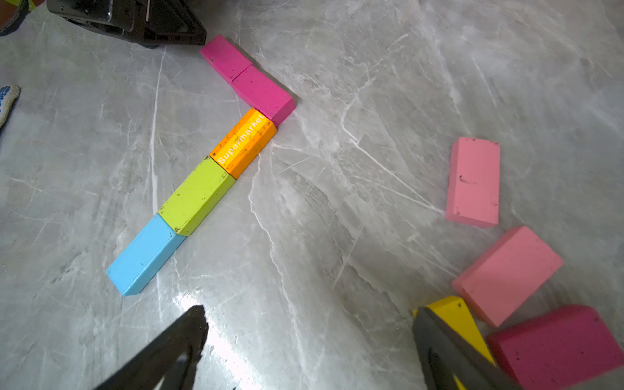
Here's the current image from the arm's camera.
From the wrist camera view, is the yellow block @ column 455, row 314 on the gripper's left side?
no
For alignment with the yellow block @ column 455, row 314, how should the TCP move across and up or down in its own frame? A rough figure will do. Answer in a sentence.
Move the gripper 9 cm to the right and 4 cm down.
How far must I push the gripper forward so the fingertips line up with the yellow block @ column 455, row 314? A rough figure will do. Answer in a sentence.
The axial distance from the jaws to the yellow block @ column 455, row 314 is 3 cm.
